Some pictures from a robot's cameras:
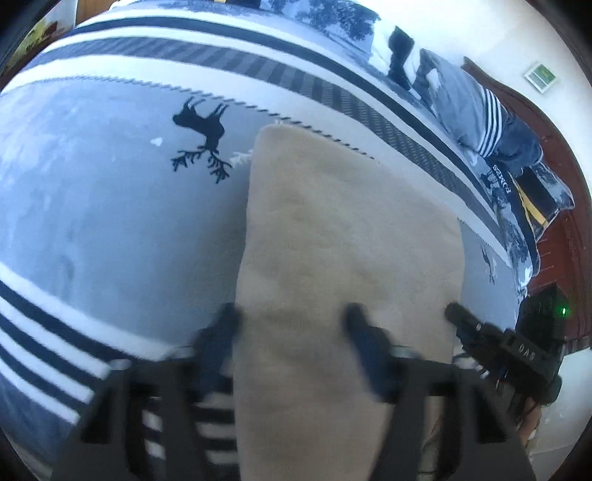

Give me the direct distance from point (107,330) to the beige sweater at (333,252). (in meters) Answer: about 0.145 metres
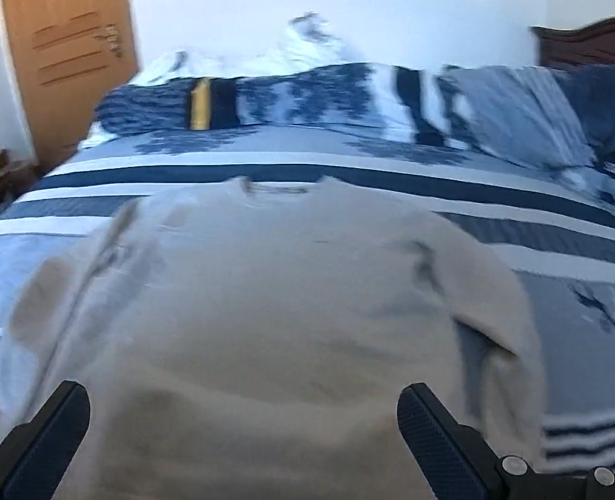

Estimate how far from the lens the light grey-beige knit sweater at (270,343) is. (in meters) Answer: about 0.333 metres
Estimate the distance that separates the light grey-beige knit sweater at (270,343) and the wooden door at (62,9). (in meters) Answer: about 2.429 metres
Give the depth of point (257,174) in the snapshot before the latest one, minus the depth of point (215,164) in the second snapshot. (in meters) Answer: -0.673 metres
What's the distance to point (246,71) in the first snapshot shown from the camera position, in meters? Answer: about 0.234 metres
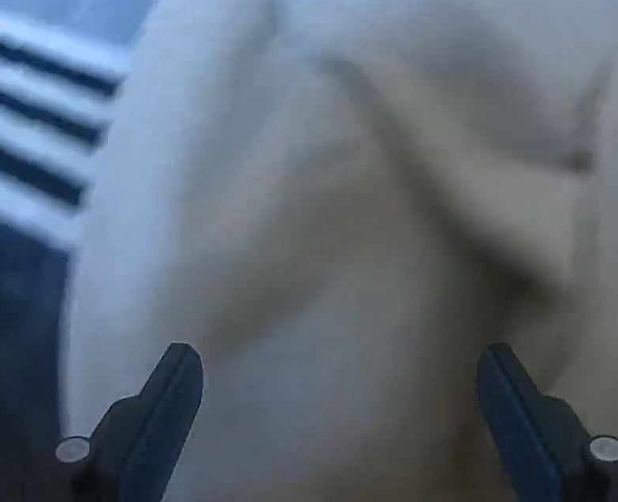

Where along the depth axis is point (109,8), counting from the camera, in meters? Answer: about 0.213 metres
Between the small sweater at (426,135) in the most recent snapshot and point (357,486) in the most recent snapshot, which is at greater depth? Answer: the small sweater at (426,135) in the most recent snapshot
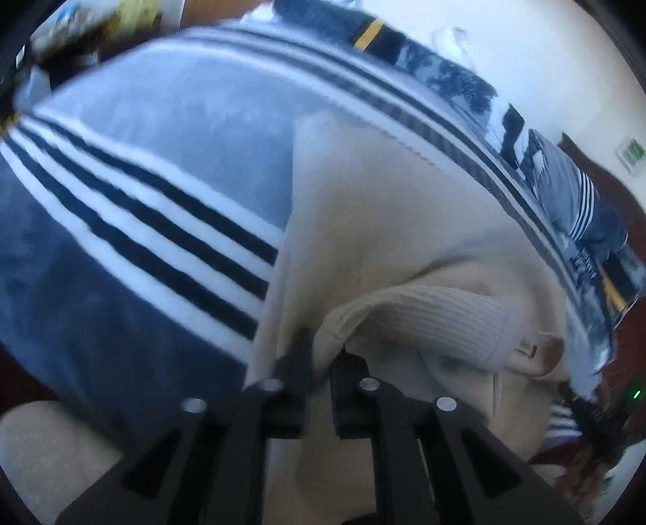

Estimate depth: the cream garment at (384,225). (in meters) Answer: about 0.189 metres
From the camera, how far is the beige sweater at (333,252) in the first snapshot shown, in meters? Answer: about 0.125 metres
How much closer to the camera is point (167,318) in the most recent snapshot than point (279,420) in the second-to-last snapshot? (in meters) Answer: 0.023 metres
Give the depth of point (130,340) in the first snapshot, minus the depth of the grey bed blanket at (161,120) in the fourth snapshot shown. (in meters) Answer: -0.088 metres
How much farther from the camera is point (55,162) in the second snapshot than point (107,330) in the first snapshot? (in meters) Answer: 2.051 metres
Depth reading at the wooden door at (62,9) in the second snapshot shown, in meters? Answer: about 1.554 metres
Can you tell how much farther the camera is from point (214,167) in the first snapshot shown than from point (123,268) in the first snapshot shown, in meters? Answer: about 0.051 metres
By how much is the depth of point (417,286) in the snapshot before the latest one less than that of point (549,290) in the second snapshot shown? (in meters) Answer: 0.270 metres
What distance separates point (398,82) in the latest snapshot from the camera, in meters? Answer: about 0.543 metres
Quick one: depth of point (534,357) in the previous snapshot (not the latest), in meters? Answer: about 0.163 metres
